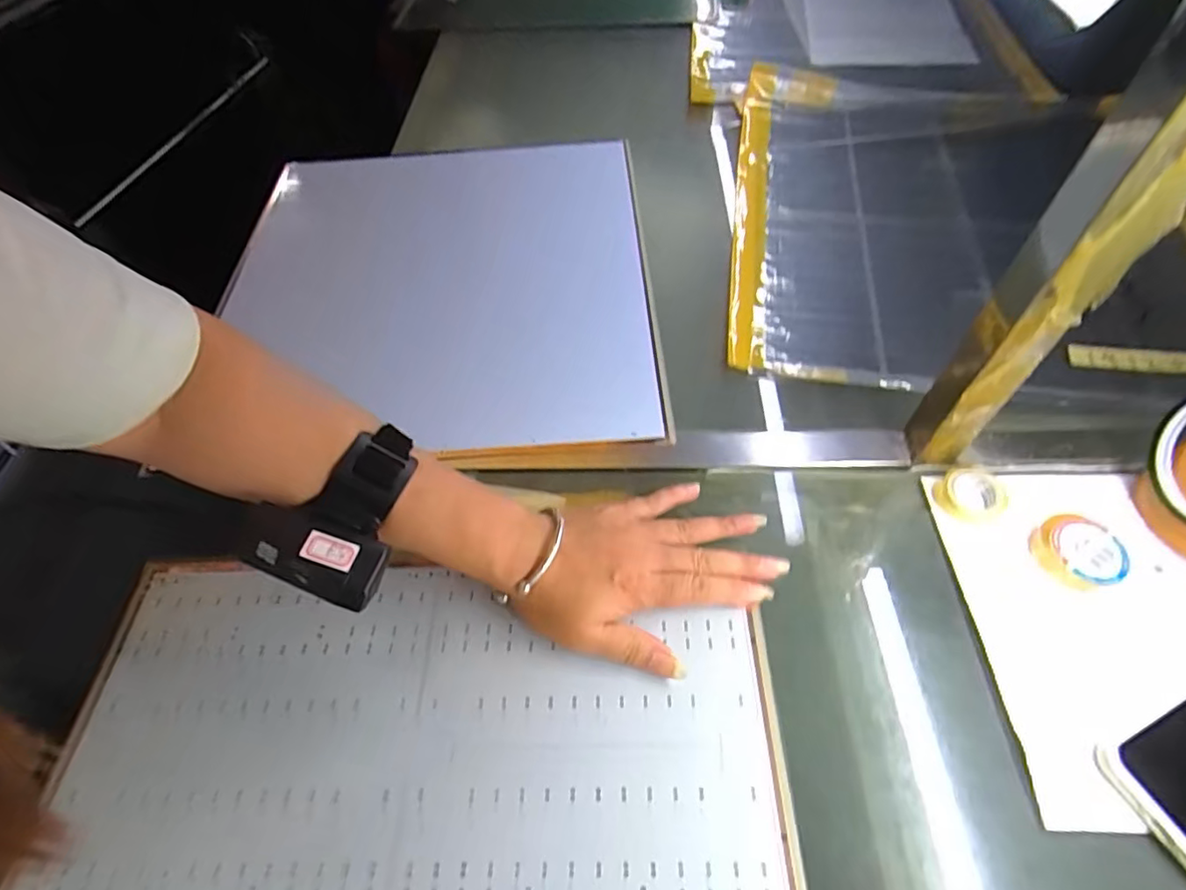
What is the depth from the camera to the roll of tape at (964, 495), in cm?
39.8
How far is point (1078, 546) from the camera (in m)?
0.362
